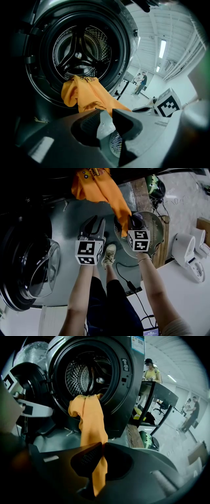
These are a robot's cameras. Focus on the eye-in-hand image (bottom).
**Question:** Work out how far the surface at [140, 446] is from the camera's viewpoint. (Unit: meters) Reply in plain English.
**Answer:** From the viewpoint of this photo, the surface at [140, 446] is 0.352 meters away.

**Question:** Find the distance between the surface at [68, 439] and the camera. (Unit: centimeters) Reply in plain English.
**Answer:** In this image, the depth of the surface at [68, 439] is roughly 42.2 centimeters.

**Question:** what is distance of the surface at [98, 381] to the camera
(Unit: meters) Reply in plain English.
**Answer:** In camera coordinates, the surface at [98, 381] has a depth of 0.530 meters.

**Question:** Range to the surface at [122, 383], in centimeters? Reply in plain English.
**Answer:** The surface at [122, 383] is at a depth of 17.4 centimeters.

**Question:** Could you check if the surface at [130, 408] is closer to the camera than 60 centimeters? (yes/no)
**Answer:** yes

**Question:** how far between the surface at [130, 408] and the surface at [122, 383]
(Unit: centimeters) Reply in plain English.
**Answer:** The distance from the surface at [130, 408] to the surface at [122, 383] is 12.7 centimeters.

